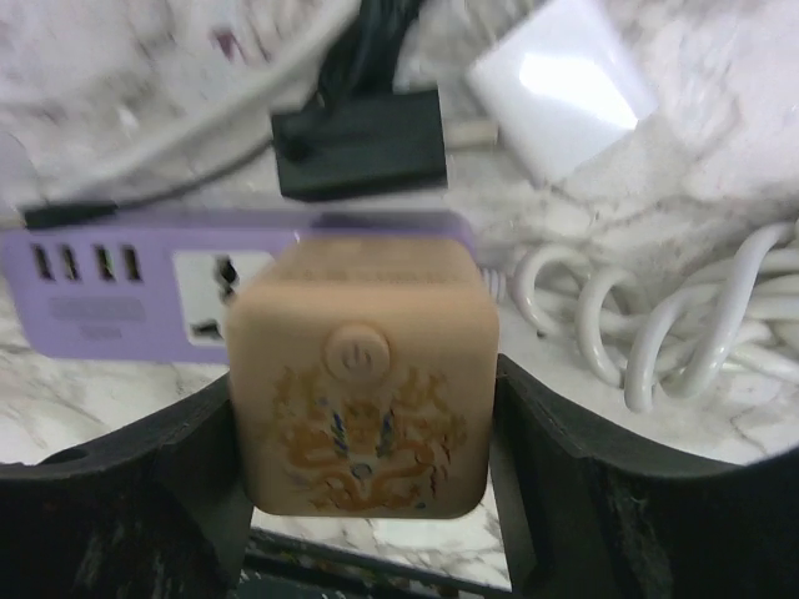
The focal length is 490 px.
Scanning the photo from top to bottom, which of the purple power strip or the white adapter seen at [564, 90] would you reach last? The purple power strip.
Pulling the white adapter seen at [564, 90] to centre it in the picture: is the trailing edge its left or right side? Right.
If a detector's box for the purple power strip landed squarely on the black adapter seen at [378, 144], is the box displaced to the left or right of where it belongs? Right.
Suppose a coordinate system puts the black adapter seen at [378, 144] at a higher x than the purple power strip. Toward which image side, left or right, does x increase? Right.
